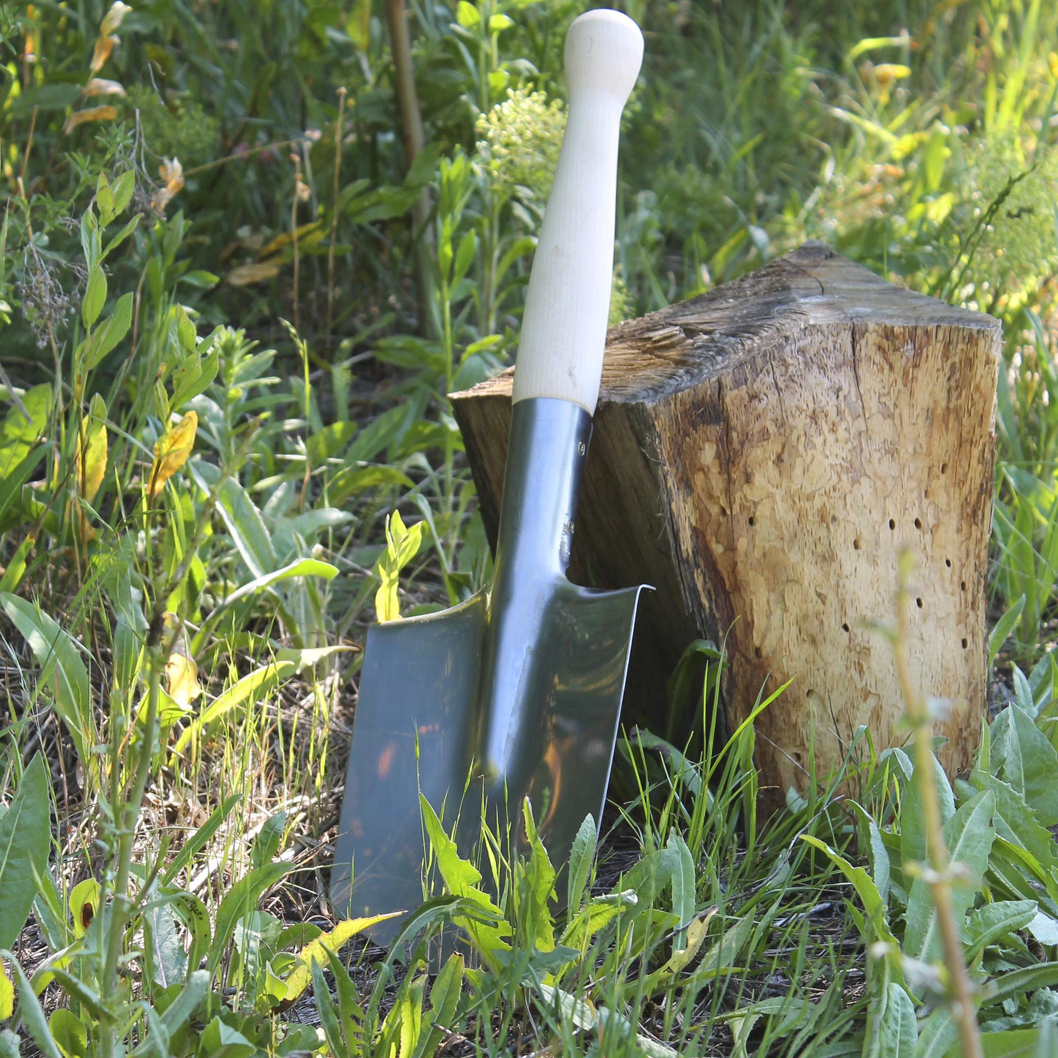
Are the camera and the green leaf near (963, 856) separated by more than 2000 millimeters? Return a boolean. False
Are the camera and the shovel separated by more than 600 millimeters? Return a boolean. True
Are the camera and the rounded handle grip separated by more than 1400 millimeters? Return a boolean. False
Are the camera and the tree stump near (790, 500) separated by more than 490 millimeters? Return a boolean. True
Are the camera and the metal ferrule separated by more than 600 millimeters? Return a boolean. True
Are the camera and the spot at (116, 567) separated by more than 500 millimeters? Return a boolean. True
distance from camera to the spot at (477, 809), in millimetres? No need to be exact. 827
Tell me the distance between the camera and the spot at (946, 452). Use millimetres. No need to be exact. 906
